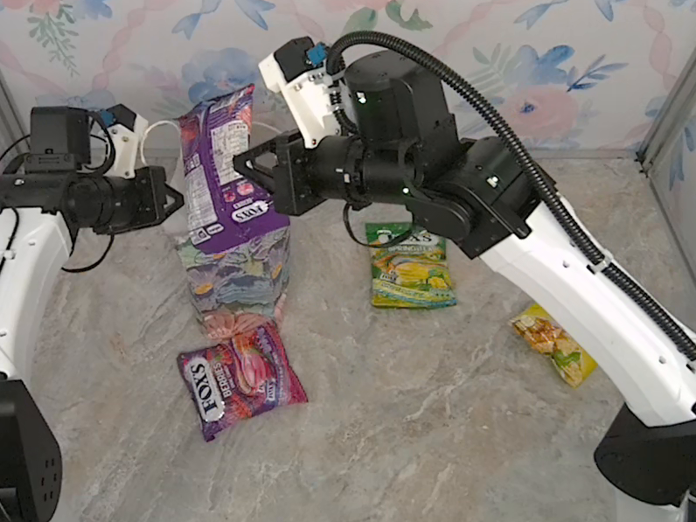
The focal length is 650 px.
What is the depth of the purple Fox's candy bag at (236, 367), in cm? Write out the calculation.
Opposite edges: (188, 385), (283, 349)
Real size ≈ 14.2 cm
Size in pixels = √((283 - 188)² + (385 - 349)²) = 102 px
Distance from the camera = focal length × real size / size in pixels = 650 × 14.2 / 102 = 90.5 cm
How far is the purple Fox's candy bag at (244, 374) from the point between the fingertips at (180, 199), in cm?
26.2
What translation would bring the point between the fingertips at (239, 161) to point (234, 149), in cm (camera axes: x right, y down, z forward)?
-0.4, -1.1, -0.1
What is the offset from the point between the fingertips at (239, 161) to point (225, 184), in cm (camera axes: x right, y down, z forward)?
-1.6, 2.2, 1.8
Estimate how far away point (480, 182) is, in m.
0.472
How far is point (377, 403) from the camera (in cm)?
92.4
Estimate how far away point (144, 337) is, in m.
0.990
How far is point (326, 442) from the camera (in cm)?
89.0
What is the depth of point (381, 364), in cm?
96.6
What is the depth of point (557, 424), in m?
0.905
